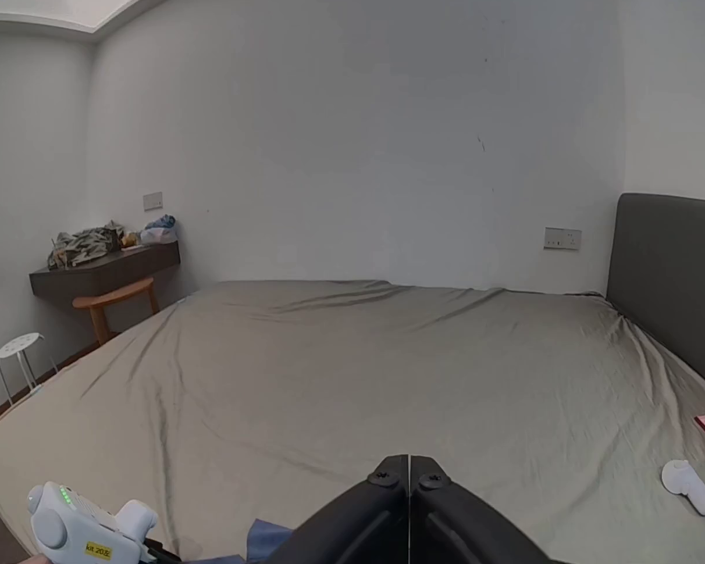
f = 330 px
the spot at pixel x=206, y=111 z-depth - 1.55 m.
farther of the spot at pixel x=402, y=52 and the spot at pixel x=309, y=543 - The spot at pixel x=402, y=52.
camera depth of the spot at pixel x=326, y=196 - 1.51 m.
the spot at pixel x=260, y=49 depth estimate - 1.40 m.
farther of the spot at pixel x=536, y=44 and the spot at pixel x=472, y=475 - The spot at pixel x=536, y=44.
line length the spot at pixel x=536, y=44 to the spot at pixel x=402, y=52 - 0.60 m.
